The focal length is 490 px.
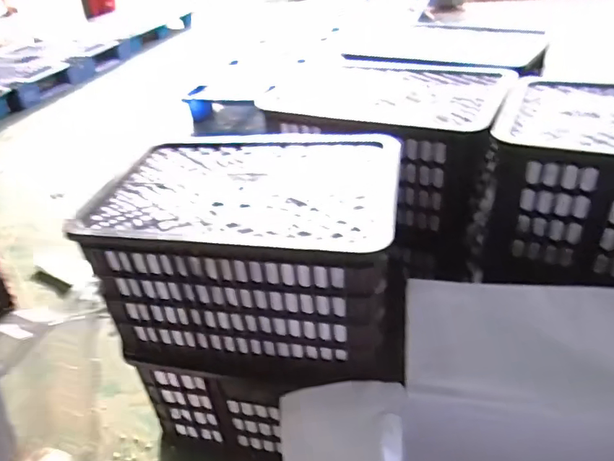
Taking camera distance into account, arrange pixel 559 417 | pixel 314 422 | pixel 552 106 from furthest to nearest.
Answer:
pixel 552 106 > pixel 559 417 > pixel 314 422

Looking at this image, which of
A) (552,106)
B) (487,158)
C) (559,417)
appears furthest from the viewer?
(487,158)

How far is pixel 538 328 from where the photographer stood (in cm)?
87.4

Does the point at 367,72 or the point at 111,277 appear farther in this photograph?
the point at 367,72

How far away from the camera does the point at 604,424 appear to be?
2.788ft

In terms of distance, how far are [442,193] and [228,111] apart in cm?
198.4

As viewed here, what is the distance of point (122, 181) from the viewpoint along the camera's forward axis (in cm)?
86.6

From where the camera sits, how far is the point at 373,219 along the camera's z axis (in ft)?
2.30

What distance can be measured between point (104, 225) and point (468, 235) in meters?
0.78

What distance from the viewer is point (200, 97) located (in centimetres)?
258.6

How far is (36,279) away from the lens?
60.90 inches

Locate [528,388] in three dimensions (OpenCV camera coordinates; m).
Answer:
(0.380, 0.274, 0.882)

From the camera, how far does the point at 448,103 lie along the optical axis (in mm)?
1056

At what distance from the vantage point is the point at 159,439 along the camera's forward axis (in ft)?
3.49

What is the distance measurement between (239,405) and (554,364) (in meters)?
0.56

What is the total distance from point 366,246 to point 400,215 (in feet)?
1.62

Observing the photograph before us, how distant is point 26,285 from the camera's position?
59.74 inches

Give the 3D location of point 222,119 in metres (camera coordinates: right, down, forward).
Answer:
(-0.471, -0.616, 2.684)

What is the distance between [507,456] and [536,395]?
11.9cm

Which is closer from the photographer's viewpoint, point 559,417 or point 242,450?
point 559,417

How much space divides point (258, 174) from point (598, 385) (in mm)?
666

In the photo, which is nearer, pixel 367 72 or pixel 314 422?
pixel 314 422

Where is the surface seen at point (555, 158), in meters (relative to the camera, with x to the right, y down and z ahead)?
(0.415, -0.121, 0.860)
